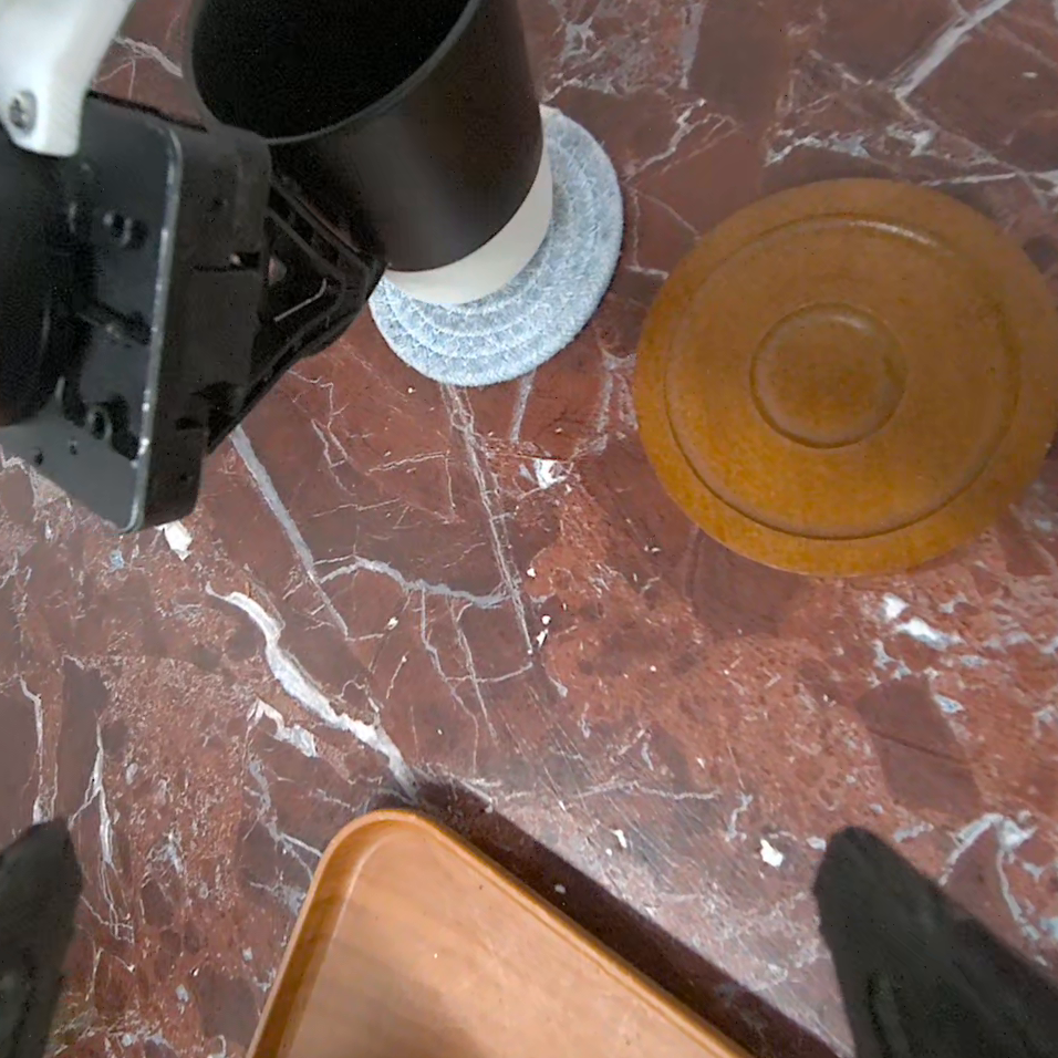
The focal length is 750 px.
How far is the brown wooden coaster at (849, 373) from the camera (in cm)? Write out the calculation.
Actual size ≈ 10.8 cm
Edge pixels: (849, 180), (849, 573)
Size in pixels = 573 - 180 = 393 px
Depth = focal length × actual size / size in pixels = 750 × 10.8 / 393 = 20.6 cm
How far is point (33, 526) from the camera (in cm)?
39.7
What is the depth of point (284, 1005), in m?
0.264
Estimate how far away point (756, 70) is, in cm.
25.4
